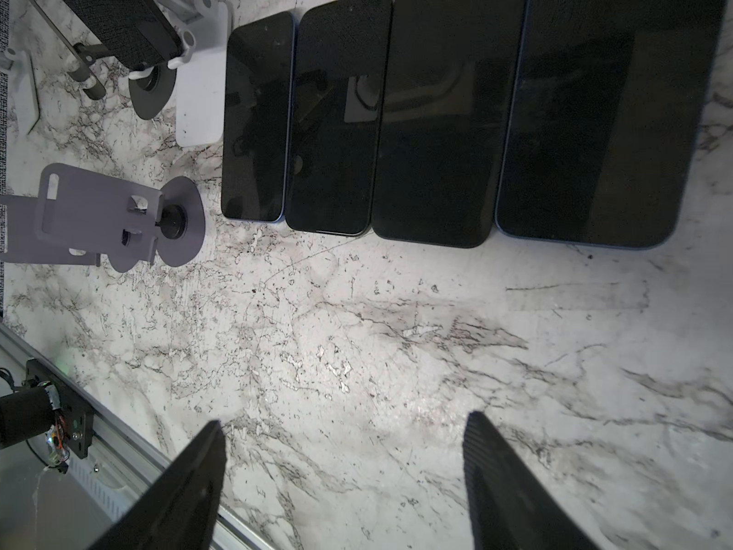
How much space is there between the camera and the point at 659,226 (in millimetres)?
154

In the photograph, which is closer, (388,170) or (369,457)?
(388,170)

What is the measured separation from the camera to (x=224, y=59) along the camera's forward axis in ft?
0.799

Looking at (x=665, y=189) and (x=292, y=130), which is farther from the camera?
(x=292, y=130)

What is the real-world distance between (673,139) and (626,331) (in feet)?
0.270

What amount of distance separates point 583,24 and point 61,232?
1.131 feet

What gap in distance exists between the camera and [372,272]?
21.4 centimetres

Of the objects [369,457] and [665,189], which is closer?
[665,189]

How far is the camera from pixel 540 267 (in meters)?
0.178

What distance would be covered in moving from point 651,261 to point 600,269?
0.060 feet

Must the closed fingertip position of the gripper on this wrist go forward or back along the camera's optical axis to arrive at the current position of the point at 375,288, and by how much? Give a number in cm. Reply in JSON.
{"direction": "forward", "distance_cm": 11.8}

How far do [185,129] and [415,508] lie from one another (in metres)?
0.342

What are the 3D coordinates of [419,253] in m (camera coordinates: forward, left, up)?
(0.201, -0.032, 0.013)

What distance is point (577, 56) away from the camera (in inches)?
6.28

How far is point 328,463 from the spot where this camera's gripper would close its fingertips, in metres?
0.166

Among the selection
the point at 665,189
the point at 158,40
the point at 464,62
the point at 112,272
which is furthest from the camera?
the point at 112,272

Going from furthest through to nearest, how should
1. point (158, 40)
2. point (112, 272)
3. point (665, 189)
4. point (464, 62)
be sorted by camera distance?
point (112, 272) > point (158, 40) > point (464, 62) > point (665, 189)

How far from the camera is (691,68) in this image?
14.7 centimetres

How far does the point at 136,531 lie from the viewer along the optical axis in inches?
2.19

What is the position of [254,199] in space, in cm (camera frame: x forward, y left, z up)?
(24.0, 9.3, 5.8)

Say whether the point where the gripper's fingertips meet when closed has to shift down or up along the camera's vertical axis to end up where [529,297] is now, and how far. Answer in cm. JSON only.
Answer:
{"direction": "up", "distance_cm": 3.6}

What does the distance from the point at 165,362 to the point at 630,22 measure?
416mm

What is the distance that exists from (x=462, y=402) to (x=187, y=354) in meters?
0.256

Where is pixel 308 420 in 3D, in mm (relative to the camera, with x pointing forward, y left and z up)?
(241, 48, -107)

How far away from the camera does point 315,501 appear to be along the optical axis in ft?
0.794

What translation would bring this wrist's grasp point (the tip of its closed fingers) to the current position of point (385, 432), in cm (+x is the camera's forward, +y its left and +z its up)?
(12.2, -2.5, -5.3)

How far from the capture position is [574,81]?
16.1 centimetres
